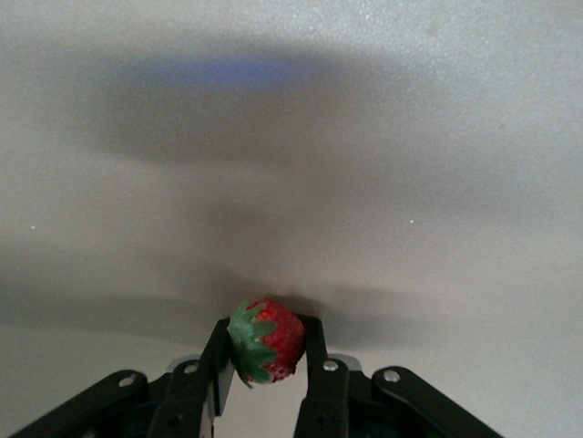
the red strawberry distance from viewpoint (centimeters) = 13
the red strawberry width across (centimeters) = 3
